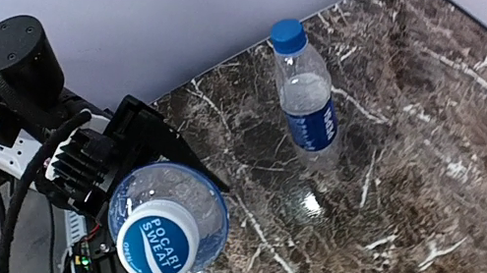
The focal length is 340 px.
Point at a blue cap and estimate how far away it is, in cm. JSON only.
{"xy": [287, 37], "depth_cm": 27.4}
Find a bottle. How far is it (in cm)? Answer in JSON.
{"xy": [303, 78], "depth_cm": 30.0}
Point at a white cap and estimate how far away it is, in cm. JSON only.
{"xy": [158, 237], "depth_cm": 11.4}
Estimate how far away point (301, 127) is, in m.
0.36
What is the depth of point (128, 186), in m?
0.16
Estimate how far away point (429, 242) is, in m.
0.34
